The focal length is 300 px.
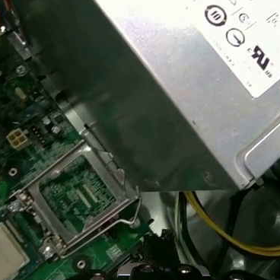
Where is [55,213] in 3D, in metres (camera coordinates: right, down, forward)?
(-0.055, 0.048, 0.200)

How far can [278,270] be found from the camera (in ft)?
0.74

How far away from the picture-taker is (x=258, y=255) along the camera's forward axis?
0.554ft

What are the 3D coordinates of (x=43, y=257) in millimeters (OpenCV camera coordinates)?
(-61, 74, 192)

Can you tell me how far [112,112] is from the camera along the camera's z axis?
136 millimetres

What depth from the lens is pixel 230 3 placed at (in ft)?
0.28

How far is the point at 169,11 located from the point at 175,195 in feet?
0.49

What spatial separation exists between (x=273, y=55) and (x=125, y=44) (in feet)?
0.14

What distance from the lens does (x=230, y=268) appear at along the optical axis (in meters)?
0.23

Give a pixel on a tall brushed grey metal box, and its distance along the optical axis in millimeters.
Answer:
(150, 73), 77 millimeters

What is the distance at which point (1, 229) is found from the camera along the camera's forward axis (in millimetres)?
188

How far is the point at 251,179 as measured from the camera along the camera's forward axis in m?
0.08

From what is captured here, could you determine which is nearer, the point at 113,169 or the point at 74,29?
the point at 74,29

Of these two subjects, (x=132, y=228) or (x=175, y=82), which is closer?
(x=175, y=82)

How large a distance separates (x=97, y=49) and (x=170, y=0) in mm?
30

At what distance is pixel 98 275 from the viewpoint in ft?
0.35

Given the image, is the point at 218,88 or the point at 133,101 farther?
the point at 133,101

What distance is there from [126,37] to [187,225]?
0.18 metres
